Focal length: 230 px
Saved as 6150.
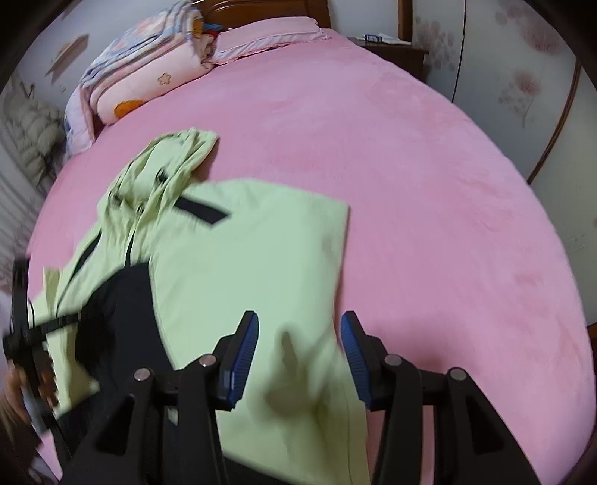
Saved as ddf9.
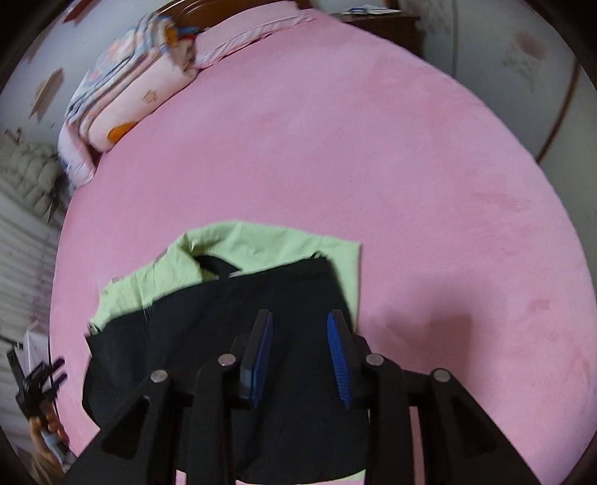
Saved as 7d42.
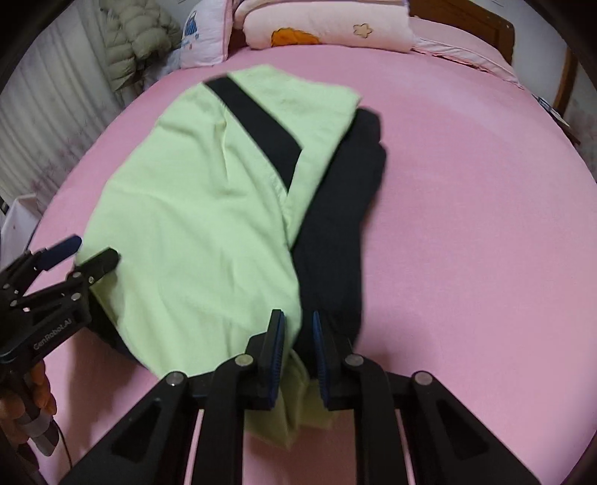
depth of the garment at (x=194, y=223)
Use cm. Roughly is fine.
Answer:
17
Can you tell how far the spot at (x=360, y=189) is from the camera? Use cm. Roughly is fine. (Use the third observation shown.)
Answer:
17
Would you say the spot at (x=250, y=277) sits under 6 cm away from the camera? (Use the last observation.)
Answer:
no
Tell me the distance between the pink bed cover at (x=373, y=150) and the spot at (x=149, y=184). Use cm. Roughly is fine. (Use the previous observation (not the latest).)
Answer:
51
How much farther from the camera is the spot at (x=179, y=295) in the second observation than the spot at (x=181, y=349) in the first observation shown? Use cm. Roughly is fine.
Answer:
5
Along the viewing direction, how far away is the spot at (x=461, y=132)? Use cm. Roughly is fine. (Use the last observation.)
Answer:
26
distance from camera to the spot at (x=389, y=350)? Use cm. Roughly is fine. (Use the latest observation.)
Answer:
14
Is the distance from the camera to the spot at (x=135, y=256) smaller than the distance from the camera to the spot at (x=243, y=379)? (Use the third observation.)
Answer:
no
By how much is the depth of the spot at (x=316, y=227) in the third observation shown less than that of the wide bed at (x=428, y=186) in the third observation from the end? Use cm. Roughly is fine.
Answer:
10
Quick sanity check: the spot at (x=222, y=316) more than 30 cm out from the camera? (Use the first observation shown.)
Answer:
no
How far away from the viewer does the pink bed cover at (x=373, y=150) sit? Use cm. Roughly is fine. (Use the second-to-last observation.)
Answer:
29
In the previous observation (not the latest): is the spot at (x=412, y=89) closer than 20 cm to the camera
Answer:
no
